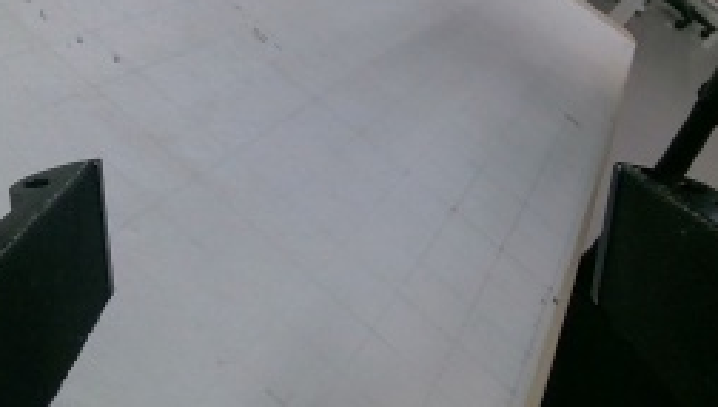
Compared with the point at 186,118, is the point at 514,240 closer to the camera? Yes or no?
=> no
distance camera the point at 223,206
Answer in cm. A rough figure will do.
=> 19 centimeters
how far away is the point at 323,52 from the camera in this shot
Answer in cm. A rough figure will do.
=> 29 centimeters
Find out if the point at 670,249 is farther than 20 centimeters from the camera
Yes or no?
=> no
What is the distance between the camera and the point at 235,157 (cm)? A rough figure will do.
=> 21 centimeters
Find the distance between the point at 101,385 and the camera. Answer in cm. A rough figure will do.
=> 14 centimeters
